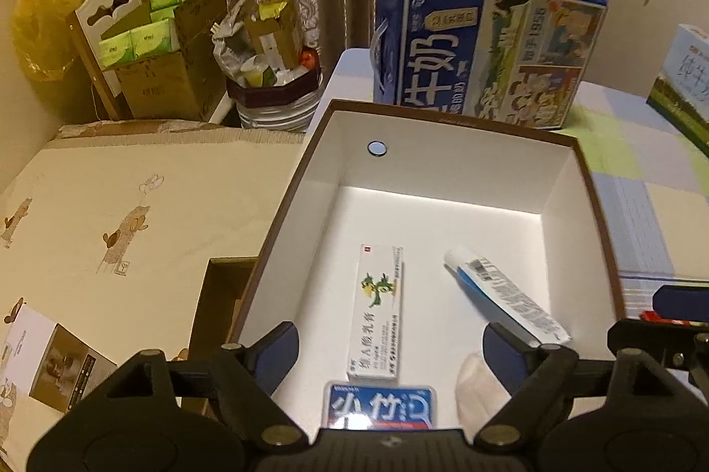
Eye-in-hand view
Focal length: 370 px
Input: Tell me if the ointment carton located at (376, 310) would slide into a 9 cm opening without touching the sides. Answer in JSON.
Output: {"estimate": true}
